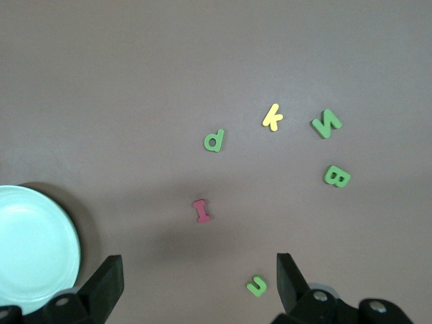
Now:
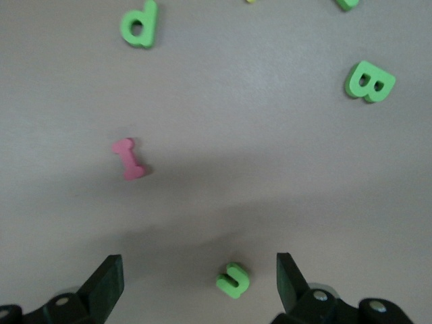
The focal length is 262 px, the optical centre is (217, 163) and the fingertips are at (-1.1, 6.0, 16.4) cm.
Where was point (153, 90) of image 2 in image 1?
[218, 174]
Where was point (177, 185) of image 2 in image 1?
[227, 227]
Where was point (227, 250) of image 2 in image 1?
[254, 266]
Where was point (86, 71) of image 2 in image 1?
[182, 162]
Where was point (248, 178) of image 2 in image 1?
[268, 224]
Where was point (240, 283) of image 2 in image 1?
[261, 287]
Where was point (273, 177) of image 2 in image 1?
[282, 225]
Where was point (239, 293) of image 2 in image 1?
[260, 293]
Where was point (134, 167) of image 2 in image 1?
[204, 215]
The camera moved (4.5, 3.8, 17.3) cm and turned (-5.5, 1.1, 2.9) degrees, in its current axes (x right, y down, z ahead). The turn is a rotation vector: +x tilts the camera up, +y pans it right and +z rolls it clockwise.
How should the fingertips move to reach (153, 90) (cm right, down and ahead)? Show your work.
Match in image 1: (218, 174)
Lens distortion: small
With the camera's turn undone = (218, 174) rotated by (5.5, -1.1, -2.9) degrees = (213, 149)
Parallax in x = 213 - 153 = 60 px
Pixels from centre = 213 - 217 = -4 px
Depth = (focal length * move right - pixels from centre * move ahead) / parallax = (262 * 4.5 - (-4) * 17.3) / 60 = (1179 - (-69.2)) / 60 = 1248.2 / 60 = 20.8 cm
Right of the camera = (x - centre x) * depth / focal length = (153 - 217) * 20.8 / 262 = -5.1 cm
Down from the camera = (y - centre y) * depth / focal length = (90 - 163) * 20.8 / 262 = -5.8 cm
From the fingertips = (right, down, depth) - fingertips = (-5.1, -5.8, 20.8) - (-1.1, 6.0, 16.4) = (-4.0, -11.8, 4.4) cm
Would closing now pinch that exact spot? no
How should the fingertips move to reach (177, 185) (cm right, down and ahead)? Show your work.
Match in image 1: (227, 227)
Lens distortion: small
With the camera's turn undone = (227, 227) rotated by (5.5, -1.1, -2.9) degrees = (224, 200)
Parallax in x = 224 - 177 = 47 px
Pixels from centre = 224 - 217 = 7 px
Depth = (focal length * move right - pixels from centre * move ahead) / parallax = (262 * 4.5 - 7 * 17.3) / 47 = (1179 - 121.1) / 47 = 1057.9 / 47 = 22.5 cm
Right of the camera = (x - centre x) * depth / focal length = (177 - 217) * 22.5 / 262 = -3.4 cm
Down from the camera = (y - centre y) * depth / focal length = (185 - 163) * 22.5 / 262 = 1.9 cm
From the fingertips = (right, down, depth) - fingertips = (-3.4, 1.9, 22.5) - (-1.1, 6.0, 16.4) = (-2.3, -4.1, 6.1) cm
Would closing now pinch that exact spot? no
